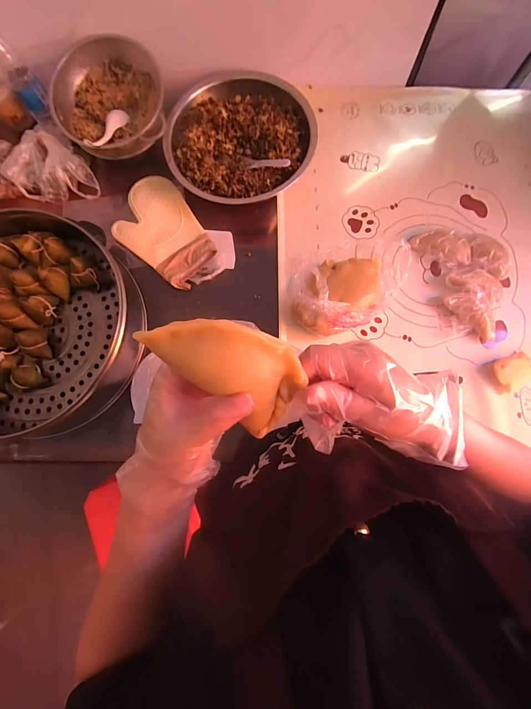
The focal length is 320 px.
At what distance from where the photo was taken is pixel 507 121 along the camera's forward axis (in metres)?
0.814

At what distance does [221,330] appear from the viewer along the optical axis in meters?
0.196

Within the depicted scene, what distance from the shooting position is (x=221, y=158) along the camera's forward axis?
72.1 cm

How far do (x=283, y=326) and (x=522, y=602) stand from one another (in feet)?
1.924

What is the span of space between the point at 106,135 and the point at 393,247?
69.2 cm

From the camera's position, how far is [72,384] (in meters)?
0.684

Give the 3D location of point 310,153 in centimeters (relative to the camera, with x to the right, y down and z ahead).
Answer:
(9.9, -44.1, 69.2)

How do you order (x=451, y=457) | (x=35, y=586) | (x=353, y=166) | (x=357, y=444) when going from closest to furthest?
1. (x=451, y=457)
2. (x=357, y=444)
3. (x=353, y=166)
4. (x=35, y=586)

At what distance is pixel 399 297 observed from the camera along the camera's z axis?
2.338ft

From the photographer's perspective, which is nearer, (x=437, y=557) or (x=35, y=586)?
(x=437, y=557)

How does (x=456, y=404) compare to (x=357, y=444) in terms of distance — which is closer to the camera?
(x=456, y=404)

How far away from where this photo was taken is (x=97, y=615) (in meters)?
0.279

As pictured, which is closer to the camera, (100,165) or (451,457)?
(451,457)

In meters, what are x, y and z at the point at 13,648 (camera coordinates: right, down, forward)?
(-1.045, 1.220, 1.307)

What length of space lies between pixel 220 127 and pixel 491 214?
67.3 centimetres

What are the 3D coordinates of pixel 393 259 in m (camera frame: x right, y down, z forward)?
(0.297, -0.220, 0.729)

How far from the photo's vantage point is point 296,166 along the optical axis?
70.2 cm

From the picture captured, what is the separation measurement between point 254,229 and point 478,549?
0.723 metres

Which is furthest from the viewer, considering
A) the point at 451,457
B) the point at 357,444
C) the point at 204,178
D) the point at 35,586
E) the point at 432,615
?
the point at 35,586

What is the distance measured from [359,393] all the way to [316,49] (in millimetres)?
919

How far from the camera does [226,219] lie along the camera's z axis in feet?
2.520

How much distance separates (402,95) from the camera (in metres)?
0.818

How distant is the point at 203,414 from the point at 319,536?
0.112 metres
